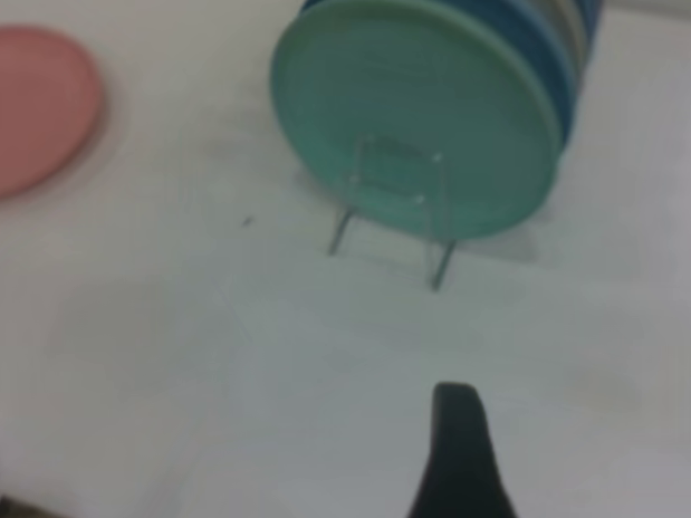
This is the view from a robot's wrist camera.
Where along the depth axis is the point at <507, 184>, counting from the camera (cm)? No need to be exact. Number only.
46
Where along the depth axis is the point at <248, 346>, counting from the camera (cm)? No need to be exact. Number only.
49
Where along the depth axis is the point at <608, 250>, counting from the camera (cm)? No need to be exact. Number only.
52
Where along the depth axis is the point at <267, 216>, counting from the camera (cm)? No need to be exact. Number only.
55
Where along the depth axis is the point at <265, 364>, counting from the camera (cm)? No need to be exact. Number only.
48
